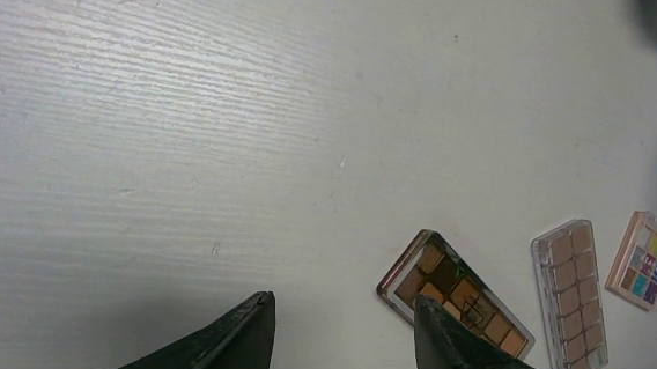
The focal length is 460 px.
jaw tip to the multicolour palette at (641, 273) distance: 342 millimeters.
